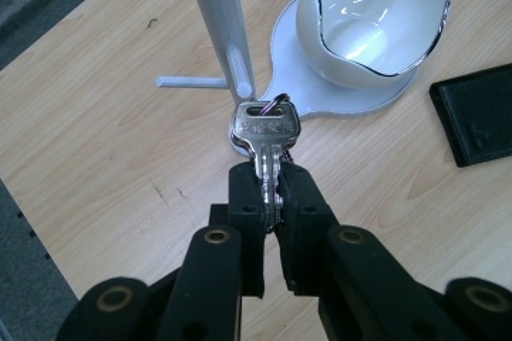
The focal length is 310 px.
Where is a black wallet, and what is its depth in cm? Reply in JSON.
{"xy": [484, 100], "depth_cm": 31.3}
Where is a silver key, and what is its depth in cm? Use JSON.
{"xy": [265, 132], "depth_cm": 12.5}
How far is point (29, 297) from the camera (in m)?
0.99
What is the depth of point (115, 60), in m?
0.39
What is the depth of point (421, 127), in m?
0.33
